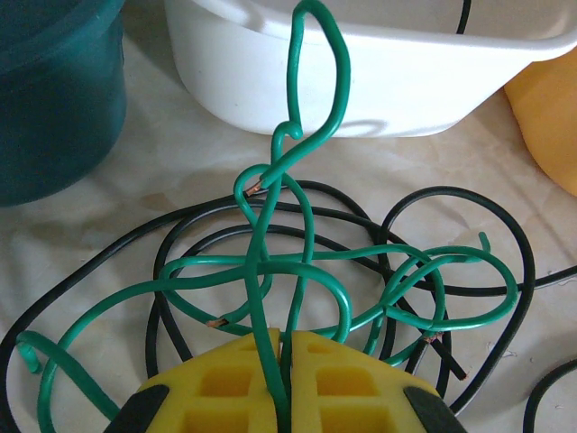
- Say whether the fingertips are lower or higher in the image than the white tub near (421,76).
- lower
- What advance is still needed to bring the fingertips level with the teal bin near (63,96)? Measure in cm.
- 2.1 centimeters
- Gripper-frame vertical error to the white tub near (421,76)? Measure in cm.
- up by 6.3 centimeters
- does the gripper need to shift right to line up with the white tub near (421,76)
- yes
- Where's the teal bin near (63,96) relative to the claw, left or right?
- left
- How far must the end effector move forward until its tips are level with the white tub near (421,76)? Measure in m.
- 0.055 meters
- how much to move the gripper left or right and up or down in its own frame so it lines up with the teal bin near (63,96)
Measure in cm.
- left by 5.4 centimeters, then up by 6.1 centimeters
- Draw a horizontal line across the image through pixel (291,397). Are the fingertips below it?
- no
